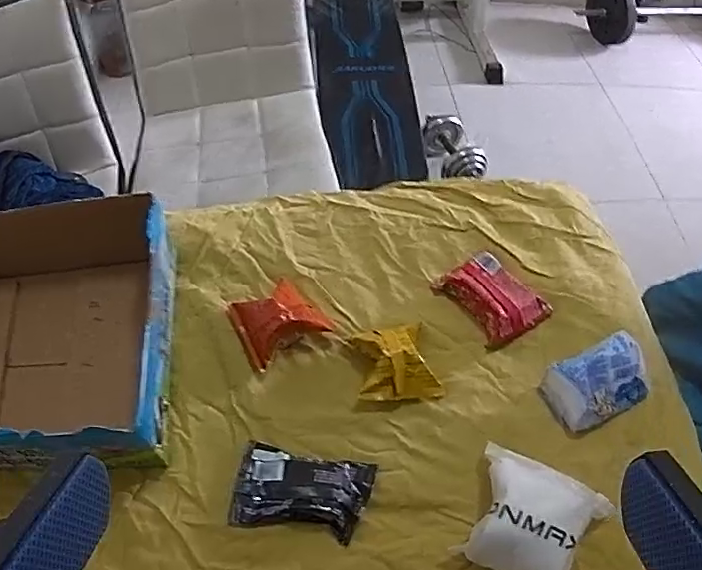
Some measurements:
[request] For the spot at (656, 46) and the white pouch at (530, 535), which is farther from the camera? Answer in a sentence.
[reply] Of the spot at (656, 46) and the white pouch at (530, 535), the one sitting further away is the spot at (656, 46).
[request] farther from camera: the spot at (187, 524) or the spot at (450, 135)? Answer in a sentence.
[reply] Ranking the spot at (187, 524) and the spot at (450, 135) by depth, the farther comes out as the spot at (450, 135).
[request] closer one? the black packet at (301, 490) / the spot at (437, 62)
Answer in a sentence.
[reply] The nearer to the camera, of the black packet at (301, 490) and the spot at (437, 62), is the black packet at (301, 490).
